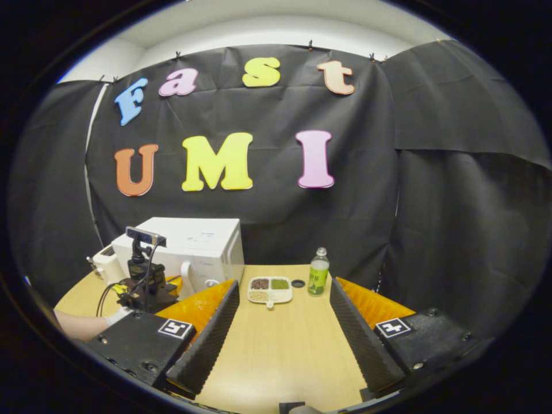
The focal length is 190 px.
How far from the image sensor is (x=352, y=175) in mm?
789

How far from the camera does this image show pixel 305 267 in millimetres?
782

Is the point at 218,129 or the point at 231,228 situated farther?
the point at 218,129

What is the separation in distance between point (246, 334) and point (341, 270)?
26.00 inches

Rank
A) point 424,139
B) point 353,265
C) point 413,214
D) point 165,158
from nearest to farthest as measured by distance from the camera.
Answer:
point 424,139
point 413,214
point 165,158
point 353,265

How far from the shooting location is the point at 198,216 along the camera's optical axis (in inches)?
33.77

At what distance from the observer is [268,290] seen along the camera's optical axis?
60.3 centimetres

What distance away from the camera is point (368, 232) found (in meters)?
0.835

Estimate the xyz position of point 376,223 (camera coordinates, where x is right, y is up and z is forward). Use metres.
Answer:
(0.503, -0.094, 0.820)

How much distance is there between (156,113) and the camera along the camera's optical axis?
66.8 cm

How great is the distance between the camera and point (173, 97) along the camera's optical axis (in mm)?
679

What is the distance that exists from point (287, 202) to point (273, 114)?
470mm

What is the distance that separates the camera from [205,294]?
11.5cm

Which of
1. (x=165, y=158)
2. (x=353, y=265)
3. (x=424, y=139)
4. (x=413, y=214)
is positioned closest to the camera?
(x=424, y=139)

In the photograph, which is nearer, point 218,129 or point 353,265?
point 218,129

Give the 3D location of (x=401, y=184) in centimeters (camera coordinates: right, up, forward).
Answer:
(60.0, 12.8, 72.9)

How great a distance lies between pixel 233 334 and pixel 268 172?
0.726 m

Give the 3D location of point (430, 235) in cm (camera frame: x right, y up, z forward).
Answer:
(62.0, -12.5, 53.8)

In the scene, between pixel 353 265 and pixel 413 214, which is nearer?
pixel 413 214

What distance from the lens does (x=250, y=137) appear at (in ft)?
2.574

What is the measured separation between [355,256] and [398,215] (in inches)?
12.83

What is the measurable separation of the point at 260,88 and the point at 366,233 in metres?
0.969

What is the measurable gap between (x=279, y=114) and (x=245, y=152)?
0.840ft
